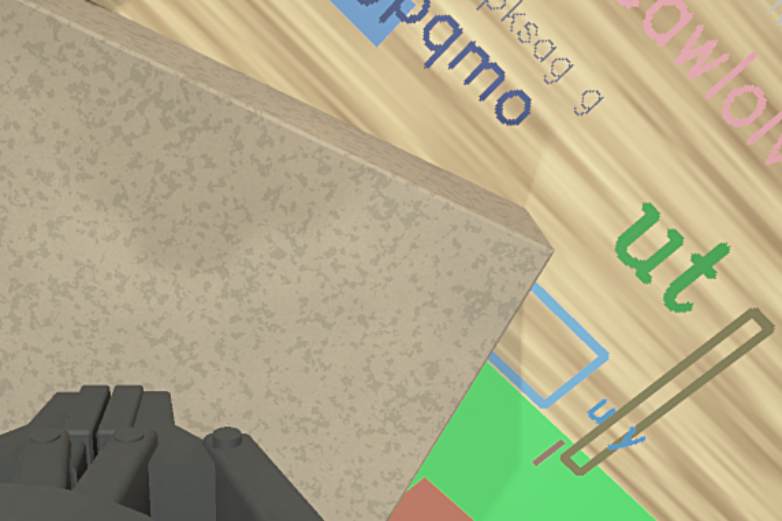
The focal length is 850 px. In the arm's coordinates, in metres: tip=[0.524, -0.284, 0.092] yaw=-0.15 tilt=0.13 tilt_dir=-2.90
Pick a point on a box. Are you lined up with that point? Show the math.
Box: at (157, 261)
Going straight down, the gripper lands at: (172, 336)
Gap right in the picture ≈ -0.003 m
Gap up in the picture ≈ 0.018 m
Picture right, in the arm's axes = (cos(yaw), sin(yaw)) = (cos(-0.15), sin(-0.15)) = (0.989, -0.149)
Picture up, in the arm's axes = (-sin(yaw), cos(yaw)) = (0.149, 0.989)
Move = gap right × picture right + gap up × picture up = -0.003 × (0.989, -0.149) + 0.018 × (0.149, 0.989) = (0.000, 0.018) m
Goal = tip + move = (0.524, -0.284) + (0.000, 0.018) = (0.524, -0.266) m
Length of the move = √(0.000² + 0.018²) = 0.018 m
Lined up (within 0.02 m)? 0.018 < 0.02, so yes
